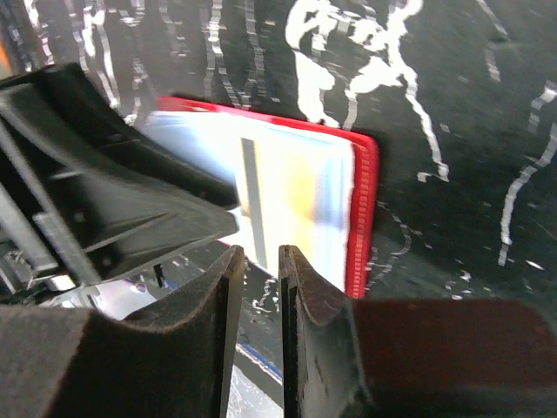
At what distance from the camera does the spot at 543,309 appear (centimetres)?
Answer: around 12.7cm
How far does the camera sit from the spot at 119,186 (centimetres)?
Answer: around 16.6cm
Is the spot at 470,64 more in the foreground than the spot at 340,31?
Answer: yes
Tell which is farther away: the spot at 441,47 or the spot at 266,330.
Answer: the spot at 266,330
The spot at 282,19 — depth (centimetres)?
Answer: around 14.6cm
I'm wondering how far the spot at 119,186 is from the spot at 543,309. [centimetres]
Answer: around 18.8cm
